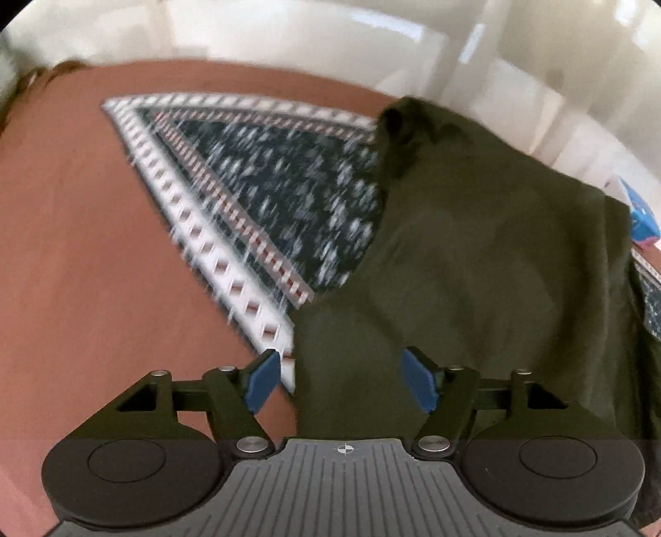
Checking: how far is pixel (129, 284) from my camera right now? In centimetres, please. 18.5
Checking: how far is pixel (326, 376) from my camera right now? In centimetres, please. 18.6
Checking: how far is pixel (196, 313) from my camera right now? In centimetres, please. 18.8
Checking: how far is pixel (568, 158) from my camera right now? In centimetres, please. 37.1
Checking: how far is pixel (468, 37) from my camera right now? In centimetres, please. 26.4
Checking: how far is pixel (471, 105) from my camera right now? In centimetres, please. 35.1
